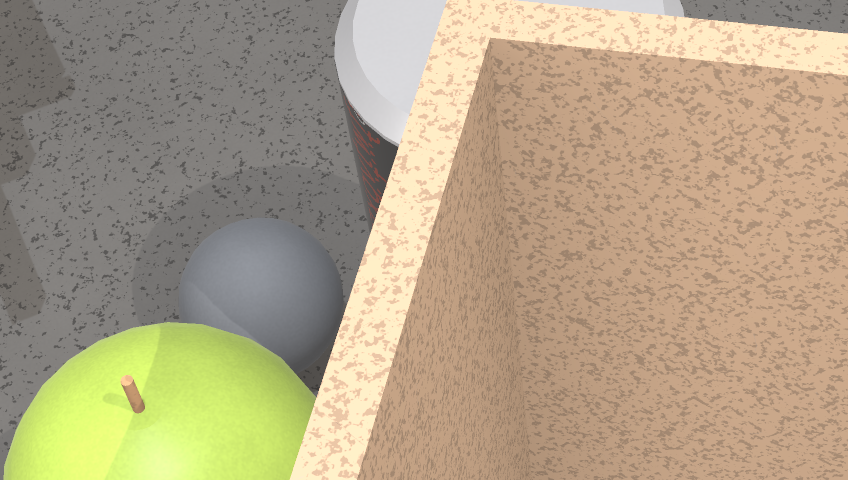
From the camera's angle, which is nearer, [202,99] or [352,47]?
[352,47]

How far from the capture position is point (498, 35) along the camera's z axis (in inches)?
9.32

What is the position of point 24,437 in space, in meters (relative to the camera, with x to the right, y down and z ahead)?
(-0.082, 0.040, 0.338)

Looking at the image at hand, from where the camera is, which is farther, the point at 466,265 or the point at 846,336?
the point at 846,336

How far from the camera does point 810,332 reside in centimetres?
27.4

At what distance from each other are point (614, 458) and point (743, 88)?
0.365ft

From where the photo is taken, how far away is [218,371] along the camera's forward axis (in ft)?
1.102

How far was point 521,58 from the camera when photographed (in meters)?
0.238

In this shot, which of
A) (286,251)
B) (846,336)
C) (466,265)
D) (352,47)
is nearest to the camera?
(466,265)

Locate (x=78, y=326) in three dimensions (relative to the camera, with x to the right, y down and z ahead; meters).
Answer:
(-0.089, 0.022, 0.425)

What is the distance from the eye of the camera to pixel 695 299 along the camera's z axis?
275 millimetres

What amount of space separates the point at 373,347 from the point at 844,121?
0.077 m

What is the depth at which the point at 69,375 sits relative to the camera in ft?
1.120

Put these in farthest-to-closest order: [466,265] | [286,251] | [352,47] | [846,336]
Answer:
[286,251], [352,47], [846,336], [466,265]

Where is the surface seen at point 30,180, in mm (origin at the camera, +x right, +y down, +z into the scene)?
(-109, -17, 458)

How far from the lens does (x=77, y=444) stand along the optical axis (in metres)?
0.327

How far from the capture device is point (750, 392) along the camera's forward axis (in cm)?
29.3

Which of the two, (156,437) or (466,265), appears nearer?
(466,265)

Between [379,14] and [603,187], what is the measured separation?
7.3 cm

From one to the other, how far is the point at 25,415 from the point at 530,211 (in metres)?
0.133

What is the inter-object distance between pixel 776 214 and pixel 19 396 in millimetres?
228

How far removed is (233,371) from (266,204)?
0.113m

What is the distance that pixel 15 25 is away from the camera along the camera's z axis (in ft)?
1.629
